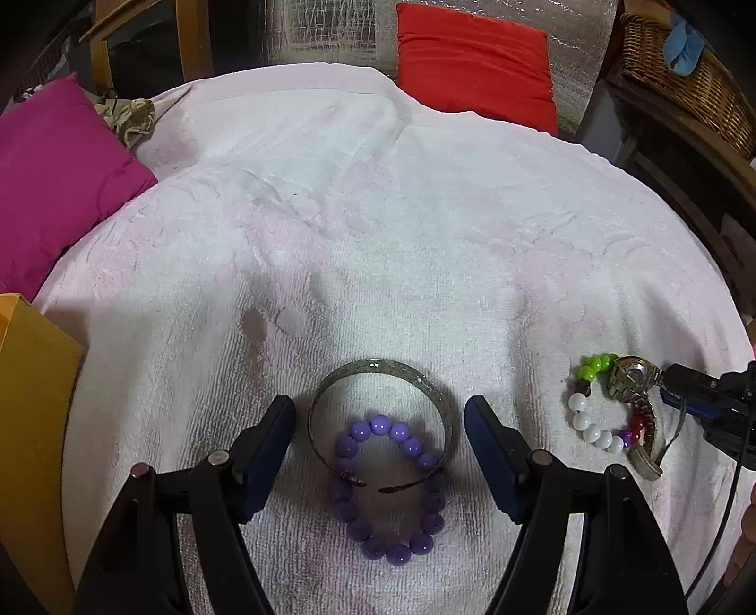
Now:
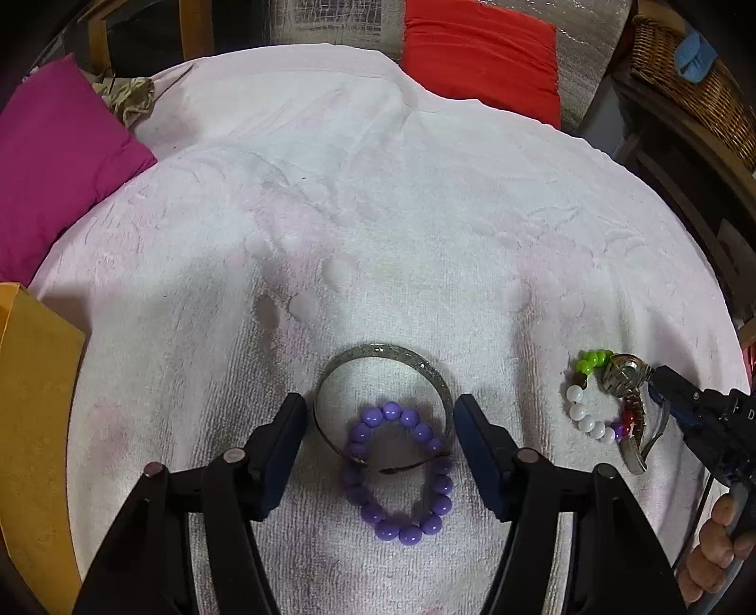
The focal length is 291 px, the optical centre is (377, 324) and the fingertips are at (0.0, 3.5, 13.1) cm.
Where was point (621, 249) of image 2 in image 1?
[622, 250]
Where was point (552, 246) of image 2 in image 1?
[548, 250]
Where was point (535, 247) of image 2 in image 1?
[530, 252]
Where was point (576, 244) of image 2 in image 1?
[573, 247]
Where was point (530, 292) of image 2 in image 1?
[526, 297]
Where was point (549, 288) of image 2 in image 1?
[546, 293]
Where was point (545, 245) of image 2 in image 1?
[541, 250]
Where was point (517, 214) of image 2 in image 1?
[512, 221]
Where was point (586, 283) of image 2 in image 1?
[586, 286]
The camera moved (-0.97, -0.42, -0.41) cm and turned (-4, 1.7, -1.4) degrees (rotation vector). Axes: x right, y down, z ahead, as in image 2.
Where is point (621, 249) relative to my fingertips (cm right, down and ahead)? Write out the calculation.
In image 1: (622, 250)
Lens distortion: too large to triangulate
Depth by eye ~ 19.4 cm
Right of the camera ~ 22.9 cm
Down from the camera ~ -7.0 cm
Offset = (right, down, depth) - fingertips = (22.9, -7.0, 19.4) - (0.0, 3.5, 13.1) = (22.9, -10.5, 6.3) cm
Between the fingers? no
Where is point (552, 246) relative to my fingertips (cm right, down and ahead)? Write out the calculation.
In image 1: (548, 250)
Lens distortion: too large to triangulate
Depth by eye ~ 17.4 cm
Right of the camera ~ 12.4 cm
Down from the camera ~ -5.5 cm
Offset = (right, down, depth) - fingertips = (12.4, -5.5, 17.4) - (0.0, 3.5, 13.1) = (12.4, -9.0, 4.3) cm
Between the fingers? no
